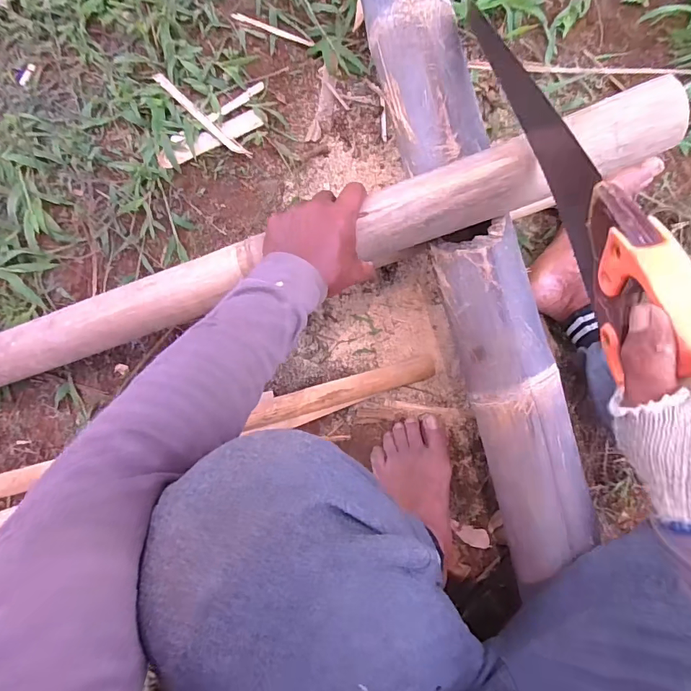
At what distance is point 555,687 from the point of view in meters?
0.37

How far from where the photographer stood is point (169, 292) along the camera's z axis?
0.48m

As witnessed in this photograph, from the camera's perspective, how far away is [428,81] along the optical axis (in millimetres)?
462

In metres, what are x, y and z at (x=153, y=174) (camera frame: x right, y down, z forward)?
(-0.268, -0.239, 0.606)

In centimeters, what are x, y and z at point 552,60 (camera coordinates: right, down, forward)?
(29.9, -41.2, 62.8)

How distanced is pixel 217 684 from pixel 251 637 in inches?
1.09

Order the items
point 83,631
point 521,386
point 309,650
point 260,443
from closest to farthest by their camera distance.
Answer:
point 83,631 < point 309,650 < point 260,443 < point 521,386

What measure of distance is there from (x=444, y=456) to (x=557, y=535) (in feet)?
0.48

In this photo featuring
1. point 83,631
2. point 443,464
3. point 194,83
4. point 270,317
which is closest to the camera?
point 83,631

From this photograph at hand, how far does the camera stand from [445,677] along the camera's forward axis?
279 millimetres

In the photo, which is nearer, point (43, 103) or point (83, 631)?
point (83, 631)

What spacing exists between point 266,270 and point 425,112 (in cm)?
24.5

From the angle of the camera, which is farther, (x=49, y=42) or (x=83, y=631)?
(x=49, y=42)

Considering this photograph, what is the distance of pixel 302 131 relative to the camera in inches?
24.96

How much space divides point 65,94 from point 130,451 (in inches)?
25.66

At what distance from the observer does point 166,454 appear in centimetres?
26.6

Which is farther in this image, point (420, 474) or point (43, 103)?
point (43, 103)

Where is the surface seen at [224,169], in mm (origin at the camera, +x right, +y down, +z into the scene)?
(-173, -253, 623)

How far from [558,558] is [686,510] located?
256mm

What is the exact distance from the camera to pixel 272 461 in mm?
231

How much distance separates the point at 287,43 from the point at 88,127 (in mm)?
316

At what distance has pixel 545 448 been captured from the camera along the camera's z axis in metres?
0.46

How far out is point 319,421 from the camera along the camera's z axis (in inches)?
23.45
